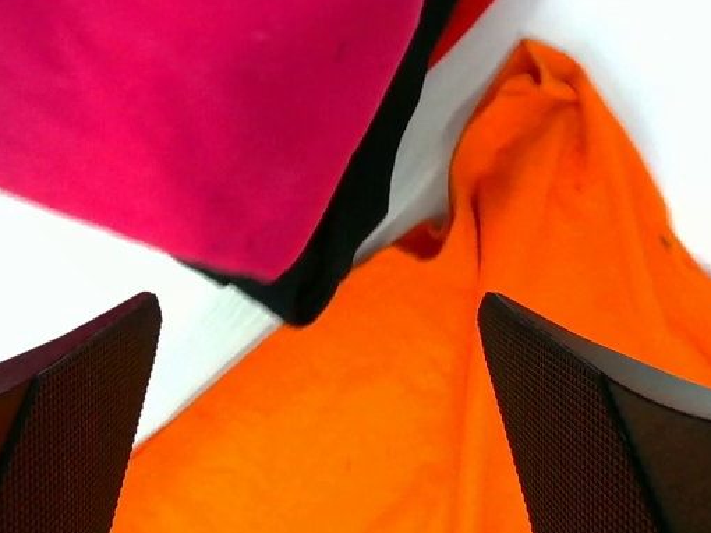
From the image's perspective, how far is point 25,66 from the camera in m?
0.159

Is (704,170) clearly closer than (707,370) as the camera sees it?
Yes

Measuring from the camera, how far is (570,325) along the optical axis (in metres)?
0.259

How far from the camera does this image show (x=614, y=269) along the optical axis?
0.249 m

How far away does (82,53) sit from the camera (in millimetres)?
152

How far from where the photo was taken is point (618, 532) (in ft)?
0.289

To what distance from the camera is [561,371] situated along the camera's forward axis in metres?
0.107

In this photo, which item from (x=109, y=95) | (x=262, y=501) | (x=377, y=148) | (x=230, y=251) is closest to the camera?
(x=109, y=95)

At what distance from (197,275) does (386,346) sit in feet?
0.338

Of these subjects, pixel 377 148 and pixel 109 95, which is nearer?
pixel 109 95

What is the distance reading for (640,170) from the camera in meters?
0.237

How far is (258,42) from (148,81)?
34 mm

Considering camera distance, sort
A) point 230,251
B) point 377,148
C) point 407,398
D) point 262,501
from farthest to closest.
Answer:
1. point 262,501
2. point 407,398
3. point 377,148
4. point 230,251

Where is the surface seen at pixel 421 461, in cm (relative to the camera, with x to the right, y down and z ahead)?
(3.4, 10.0, 28.8)

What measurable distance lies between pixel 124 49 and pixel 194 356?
182 mm

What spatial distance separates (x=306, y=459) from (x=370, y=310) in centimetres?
9.4

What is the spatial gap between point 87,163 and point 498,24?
0.172 m

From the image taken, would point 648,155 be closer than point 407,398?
Yes

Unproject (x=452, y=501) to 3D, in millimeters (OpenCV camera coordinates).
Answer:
(50, 122, 291)

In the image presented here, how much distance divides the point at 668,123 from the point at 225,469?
0.279m

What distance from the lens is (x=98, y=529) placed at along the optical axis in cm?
11.2

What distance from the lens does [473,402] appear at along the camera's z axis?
0.275 metres

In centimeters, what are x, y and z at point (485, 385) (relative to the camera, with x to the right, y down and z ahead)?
(6.3, 5.8, 27.1)
